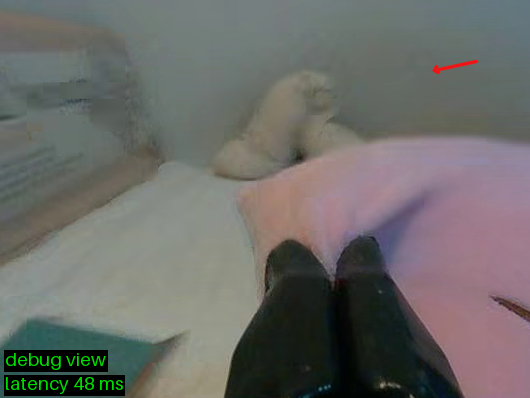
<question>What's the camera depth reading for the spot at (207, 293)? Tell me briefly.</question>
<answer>Maybe 66.6 centimeters.</answer>
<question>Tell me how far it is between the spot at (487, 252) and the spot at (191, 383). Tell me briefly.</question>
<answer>Approximately 44.2 centimeters.</answer>
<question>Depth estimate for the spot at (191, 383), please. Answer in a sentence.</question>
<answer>I'd say 48.3 centimeters.</answer>
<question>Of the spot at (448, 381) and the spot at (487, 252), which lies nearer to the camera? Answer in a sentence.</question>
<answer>It looks like the spot at (448, 381) is nearer.</answer>
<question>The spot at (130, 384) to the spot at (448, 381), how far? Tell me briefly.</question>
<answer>Approximately 48.6 centimeters.</answer>
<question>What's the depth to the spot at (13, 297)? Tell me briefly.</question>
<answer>70.7 centimeters or so.</answer>
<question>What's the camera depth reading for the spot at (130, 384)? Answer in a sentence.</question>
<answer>I'd say 47.4 centimeters.</answer>
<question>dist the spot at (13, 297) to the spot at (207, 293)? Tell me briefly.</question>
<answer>Looks like 32.2 centimeters.</answer>
